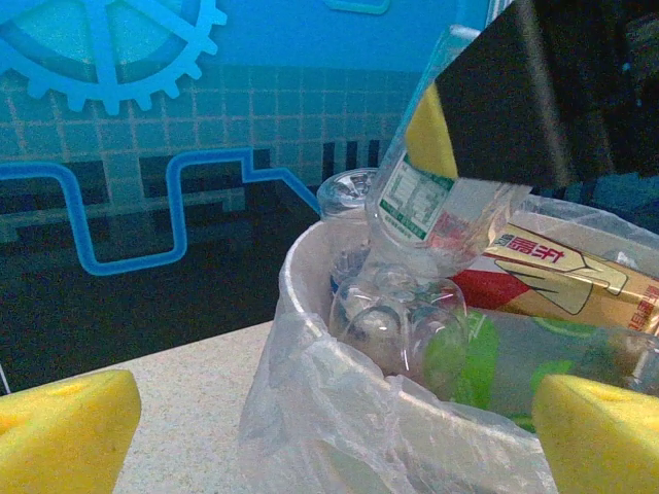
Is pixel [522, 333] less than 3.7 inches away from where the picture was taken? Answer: No.
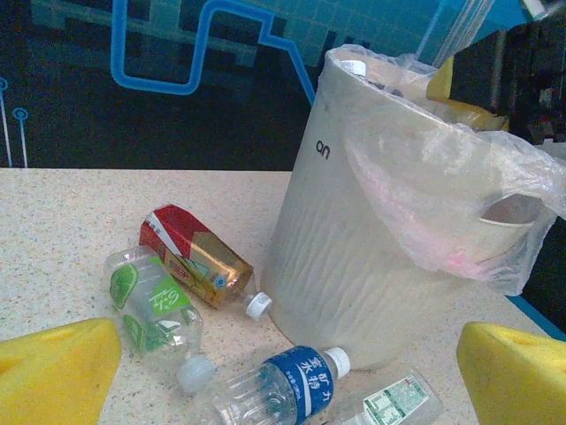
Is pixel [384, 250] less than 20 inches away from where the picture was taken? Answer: Yes.
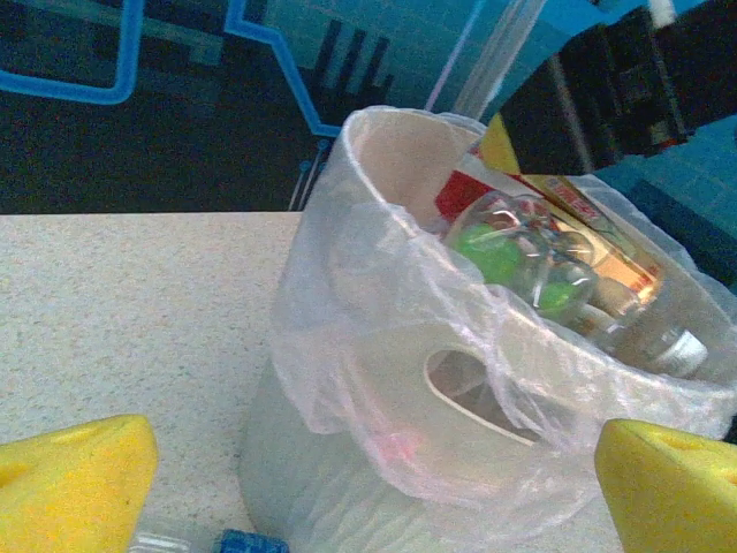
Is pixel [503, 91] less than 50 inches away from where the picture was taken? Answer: Yes.
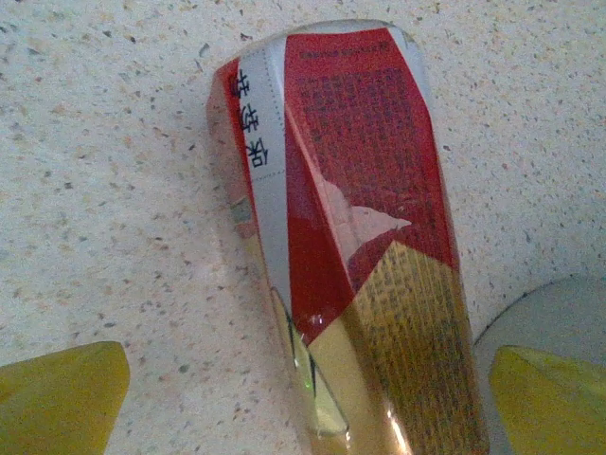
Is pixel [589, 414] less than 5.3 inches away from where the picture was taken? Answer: Yes.
